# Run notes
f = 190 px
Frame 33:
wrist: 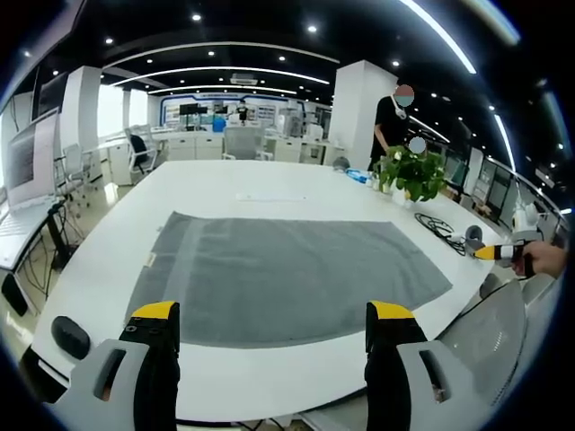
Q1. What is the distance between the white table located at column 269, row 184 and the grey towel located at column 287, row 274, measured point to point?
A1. about 0.503 metres

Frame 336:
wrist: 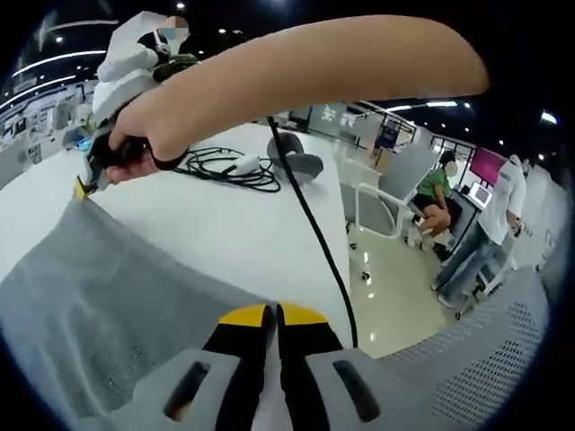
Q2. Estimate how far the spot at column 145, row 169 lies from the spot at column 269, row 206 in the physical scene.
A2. about 0.217 metres

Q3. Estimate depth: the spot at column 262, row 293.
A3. about 0.180 metres

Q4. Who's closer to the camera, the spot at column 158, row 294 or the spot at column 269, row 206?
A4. the spot at column 158, row 294

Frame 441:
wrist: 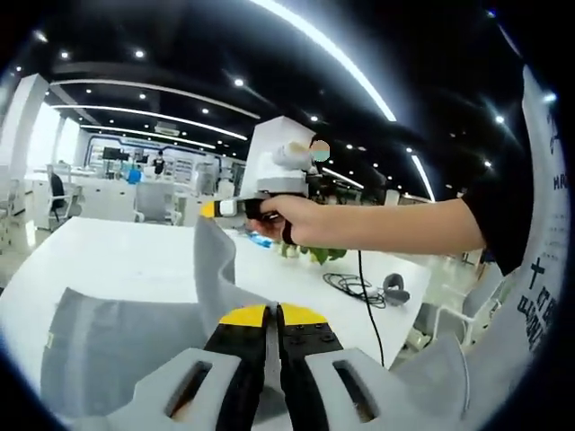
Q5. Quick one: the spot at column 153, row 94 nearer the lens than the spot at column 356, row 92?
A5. no

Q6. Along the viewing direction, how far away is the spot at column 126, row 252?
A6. about 0.538 metres

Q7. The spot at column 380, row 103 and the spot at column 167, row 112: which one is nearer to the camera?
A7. the spot at column 380, row 103

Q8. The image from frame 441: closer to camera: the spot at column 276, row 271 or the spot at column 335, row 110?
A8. the spot at column 276, row 271

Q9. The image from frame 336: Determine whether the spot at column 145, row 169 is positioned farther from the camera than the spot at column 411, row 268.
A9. no

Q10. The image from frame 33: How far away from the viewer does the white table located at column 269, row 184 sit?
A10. about 0.784 metres

